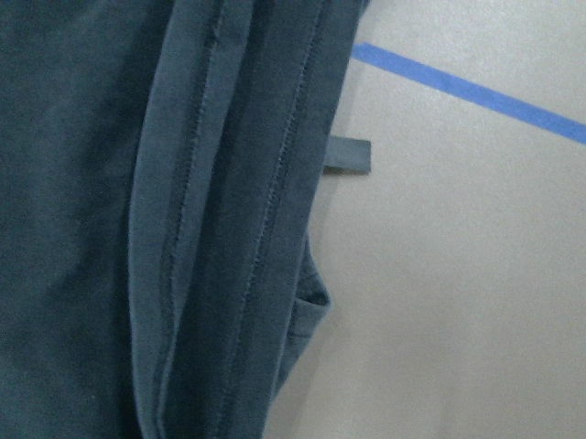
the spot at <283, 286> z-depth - 19 cm
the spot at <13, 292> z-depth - 17 cm
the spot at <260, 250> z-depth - 19 cm
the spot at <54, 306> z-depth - 18 cm
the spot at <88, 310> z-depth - 18 cm
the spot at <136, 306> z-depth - 18 cm
